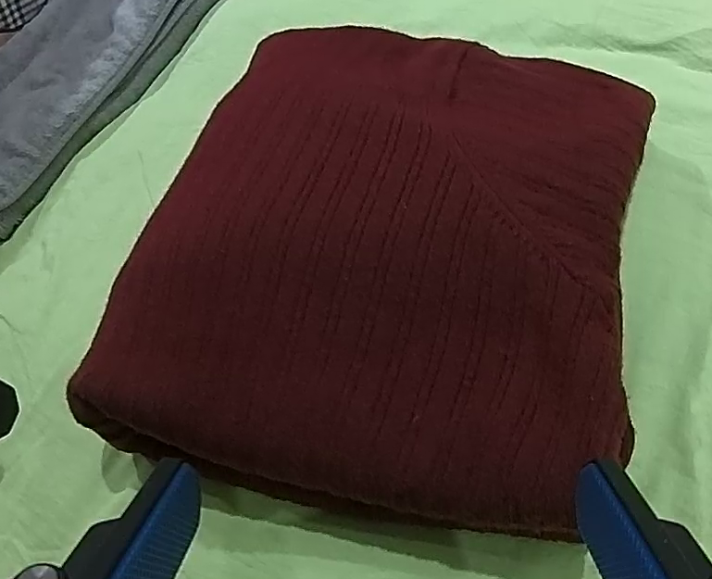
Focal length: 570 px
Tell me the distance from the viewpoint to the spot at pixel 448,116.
Roughly 25.5 cm

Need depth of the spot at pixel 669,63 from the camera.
Roughly 30.5 cm

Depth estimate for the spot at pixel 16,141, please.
Roughly 46.2 cm

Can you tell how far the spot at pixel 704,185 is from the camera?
Roughly 25.5 cm

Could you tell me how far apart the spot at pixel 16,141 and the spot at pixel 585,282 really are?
Roughly 50.5 cm

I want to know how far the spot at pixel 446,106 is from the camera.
Roughly 26.3 cm

